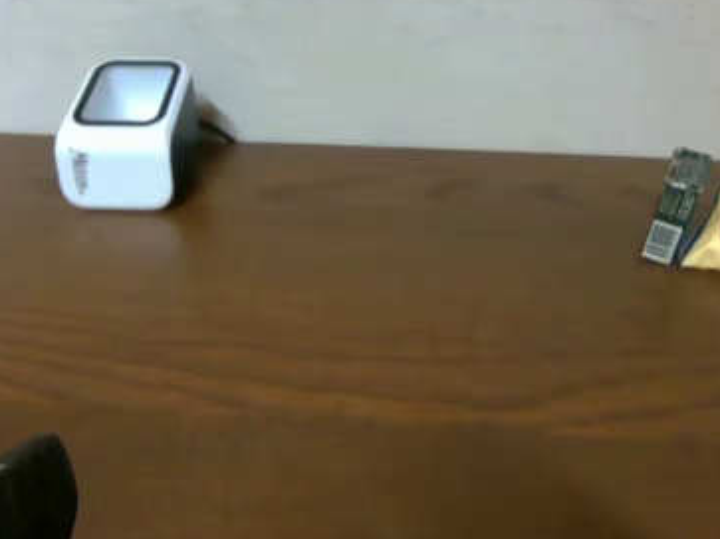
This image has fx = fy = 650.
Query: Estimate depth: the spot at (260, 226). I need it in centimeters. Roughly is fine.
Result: 49 centimeters
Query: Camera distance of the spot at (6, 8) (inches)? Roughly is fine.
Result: 22 inches
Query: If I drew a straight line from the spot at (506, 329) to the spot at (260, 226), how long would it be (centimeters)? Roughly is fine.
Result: 21 centimeters
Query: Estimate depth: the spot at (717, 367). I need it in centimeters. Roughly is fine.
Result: 35 centimeters
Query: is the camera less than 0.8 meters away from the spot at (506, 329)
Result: yes
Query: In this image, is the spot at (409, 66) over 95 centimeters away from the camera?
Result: no
